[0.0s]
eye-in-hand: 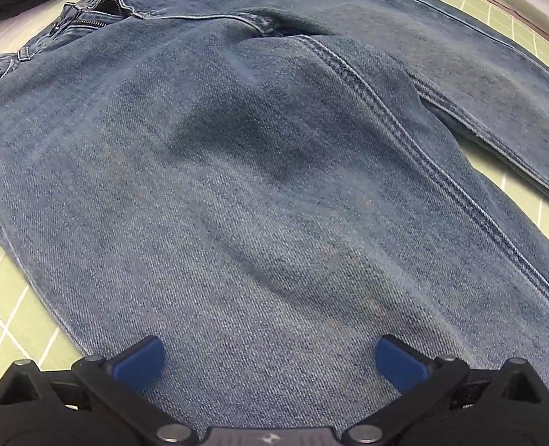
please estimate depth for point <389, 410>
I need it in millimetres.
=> 64
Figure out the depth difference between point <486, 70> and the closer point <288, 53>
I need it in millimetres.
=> 43
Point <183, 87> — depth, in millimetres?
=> 190
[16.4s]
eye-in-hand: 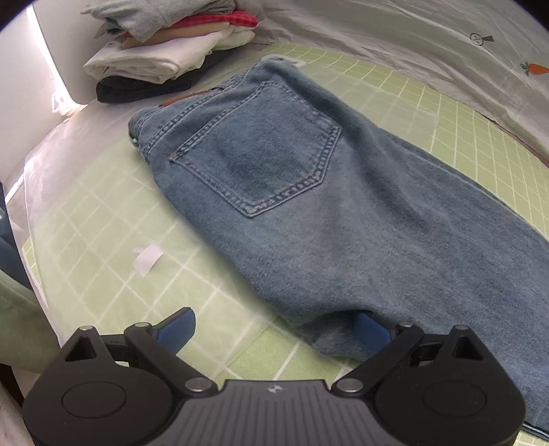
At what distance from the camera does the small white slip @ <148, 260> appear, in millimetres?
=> 215
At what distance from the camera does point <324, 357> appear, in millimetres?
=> 174
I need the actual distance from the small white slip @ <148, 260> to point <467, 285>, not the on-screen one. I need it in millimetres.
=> 284
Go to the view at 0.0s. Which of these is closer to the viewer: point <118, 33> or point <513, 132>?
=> point <513, 132>
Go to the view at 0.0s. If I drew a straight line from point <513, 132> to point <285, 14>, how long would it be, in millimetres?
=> 205
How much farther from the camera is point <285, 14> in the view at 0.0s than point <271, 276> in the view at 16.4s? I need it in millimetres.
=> 47
